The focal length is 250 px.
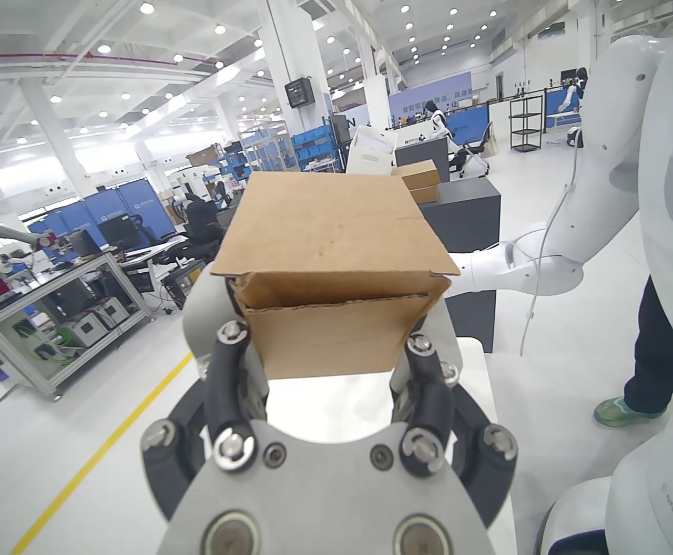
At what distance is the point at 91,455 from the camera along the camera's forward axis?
148.1 centimetres

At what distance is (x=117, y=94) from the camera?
20.657ft

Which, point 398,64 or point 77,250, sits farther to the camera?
point 398,64

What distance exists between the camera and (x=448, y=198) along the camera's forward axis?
3.532 feet

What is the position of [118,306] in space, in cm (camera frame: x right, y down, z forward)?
(-227.7, 28.2, 262.2)

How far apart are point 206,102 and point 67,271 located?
22.508 feet

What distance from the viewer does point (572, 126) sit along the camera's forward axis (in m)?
4.97

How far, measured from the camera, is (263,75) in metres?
6.83

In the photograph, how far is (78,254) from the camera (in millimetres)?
2878

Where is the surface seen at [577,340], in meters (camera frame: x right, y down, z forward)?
(1.358, 0.325, 1.281)

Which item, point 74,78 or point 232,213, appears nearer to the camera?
point 232,213

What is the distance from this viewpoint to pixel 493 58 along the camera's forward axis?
239.74 inches

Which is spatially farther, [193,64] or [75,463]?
[193,64]

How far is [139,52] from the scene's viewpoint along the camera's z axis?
243.65 inches

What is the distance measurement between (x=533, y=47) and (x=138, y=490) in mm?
9758

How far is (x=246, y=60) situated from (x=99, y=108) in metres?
4.22

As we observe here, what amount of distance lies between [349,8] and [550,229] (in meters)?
8.03
